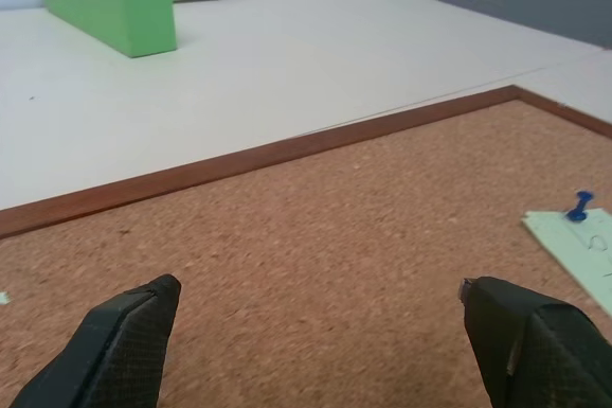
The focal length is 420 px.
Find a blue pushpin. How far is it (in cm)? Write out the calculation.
Location: (579, 205)
Edge pixels: (573, 222), (588, 192)
Size in pixels = √((588 − 573)² + (222 − 192)²) = 34 px
True size ≈ 1.5 cm
Depth = focal length × true size ÷ size in pixels = 420 × 1.5 ÷ 34 = 18.5 cm
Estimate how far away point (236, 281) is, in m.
0.153
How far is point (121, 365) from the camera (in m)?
0.071
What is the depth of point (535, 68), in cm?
39.0
